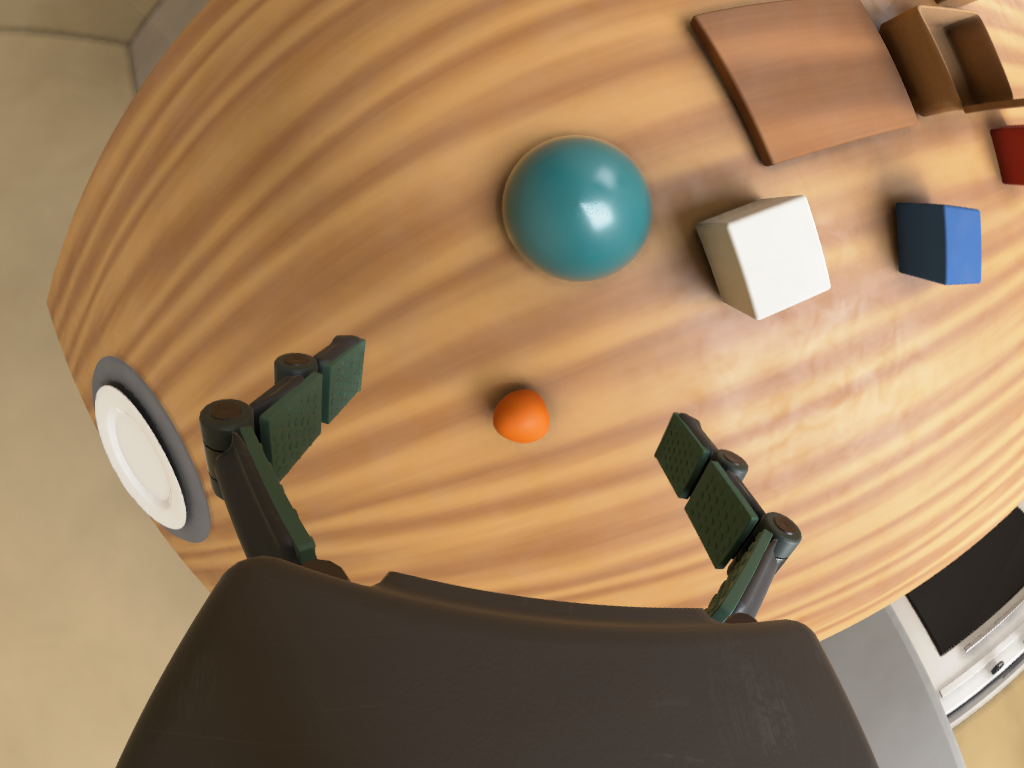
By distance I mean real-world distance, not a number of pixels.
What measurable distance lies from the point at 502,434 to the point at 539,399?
0.036 metres

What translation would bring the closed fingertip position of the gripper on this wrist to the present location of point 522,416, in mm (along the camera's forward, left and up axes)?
(98, -4, -14)

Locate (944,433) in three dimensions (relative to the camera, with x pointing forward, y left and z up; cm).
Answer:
(25.0, -47.7, -5.5)

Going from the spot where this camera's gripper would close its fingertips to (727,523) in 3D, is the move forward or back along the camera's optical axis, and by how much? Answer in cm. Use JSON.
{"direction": "back", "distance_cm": 5.5}

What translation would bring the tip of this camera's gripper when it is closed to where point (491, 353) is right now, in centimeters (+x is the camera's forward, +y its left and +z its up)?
(12.3, 1.8, 3.0)

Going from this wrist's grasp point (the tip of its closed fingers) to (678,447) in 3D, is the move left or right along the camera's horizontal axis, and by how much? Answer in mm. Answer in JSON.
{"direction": "right", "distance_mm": 68}

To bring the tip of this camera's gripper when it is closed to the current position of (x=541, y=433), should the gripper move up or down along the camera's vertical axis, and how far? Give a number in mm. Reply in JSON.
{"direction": "down", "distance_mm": 28}

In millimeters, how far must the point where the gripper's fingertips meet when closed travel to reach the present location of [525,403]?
103

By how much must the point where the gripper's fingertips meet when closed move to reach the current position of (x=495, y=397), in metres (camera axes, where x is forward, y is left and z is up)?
(0.136, 0.016, -0.003)

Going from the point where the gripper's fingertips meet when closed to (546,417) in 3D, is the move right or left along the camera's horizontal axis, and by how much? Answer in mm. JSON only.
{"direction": "right", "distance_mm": 21}

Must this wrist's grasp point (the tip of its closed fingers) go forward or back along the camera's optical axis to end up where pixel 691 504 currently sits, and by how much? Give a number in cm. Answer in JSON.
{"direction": "back", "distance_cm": 3.1}

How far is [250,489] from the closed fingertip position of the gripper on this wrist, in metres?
0.116

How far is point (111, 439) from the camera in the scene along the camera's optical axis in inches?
16.77

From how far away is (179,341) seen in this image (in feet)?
1.107

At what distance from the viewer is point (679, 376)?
279 mm

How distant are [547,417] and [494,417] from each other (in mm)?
37

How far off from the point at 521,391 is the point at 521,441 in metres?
0.036

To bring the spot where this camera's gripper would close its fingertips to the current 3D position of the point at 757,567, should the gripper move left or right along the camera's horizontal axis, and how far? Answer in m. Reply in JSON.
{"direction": "right", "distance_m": 0.061}

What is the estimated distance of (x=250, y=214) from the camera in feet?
0.902

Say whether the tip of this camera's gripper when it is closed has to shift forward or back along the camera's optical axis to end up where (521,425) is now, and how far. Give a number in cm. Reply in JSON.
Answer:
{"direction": "forward", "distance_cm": 9.8}
